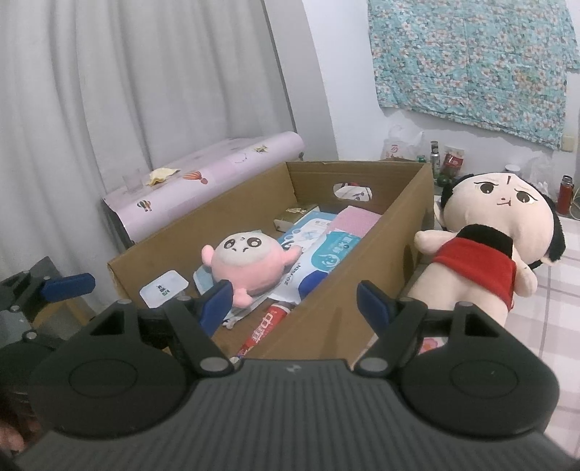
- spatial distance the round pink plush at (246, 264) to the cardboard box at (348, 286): 6.1 inches
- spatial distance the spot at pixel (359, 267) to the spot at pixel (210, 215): 10.9 inches
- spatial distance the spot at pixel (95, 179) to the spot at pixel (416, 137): 70.6 inches
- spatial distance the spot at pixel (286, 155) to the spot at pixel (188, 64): 31.0 inches
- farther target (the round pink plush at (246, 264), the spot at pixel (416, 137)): the spot at pixel (416, 137)
